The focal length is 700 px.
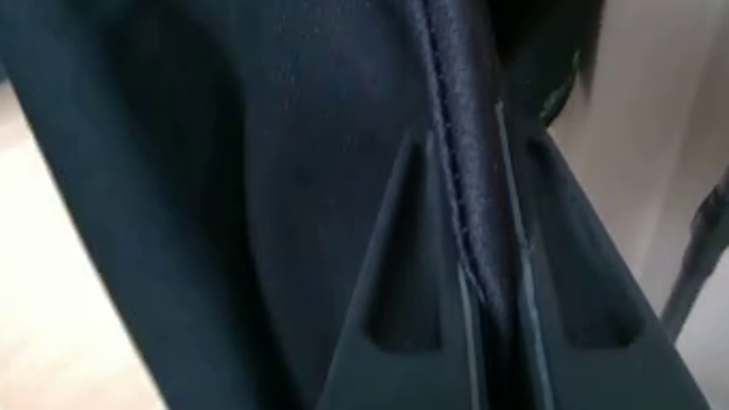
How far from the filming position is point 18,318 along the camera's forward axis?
1467 millimetres

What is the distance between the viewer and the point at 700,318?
3.219ft

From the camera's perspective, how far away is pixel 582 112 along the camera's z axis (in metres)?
0.90

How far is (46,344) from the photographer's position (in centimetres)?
142.5

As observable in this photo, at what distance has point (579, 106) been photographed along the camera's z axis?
2.910ft

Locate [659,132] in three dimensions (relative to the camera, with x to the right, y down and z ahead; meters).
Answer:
(0.381, -0.093, 0.854)

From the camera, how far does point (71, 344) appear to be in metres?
1.42

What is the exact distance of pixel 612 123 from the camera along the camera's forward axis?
0.88m

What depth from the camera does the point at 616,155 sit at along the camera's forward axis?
3.025 ft

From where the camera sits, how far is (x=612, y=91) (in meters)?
0.85
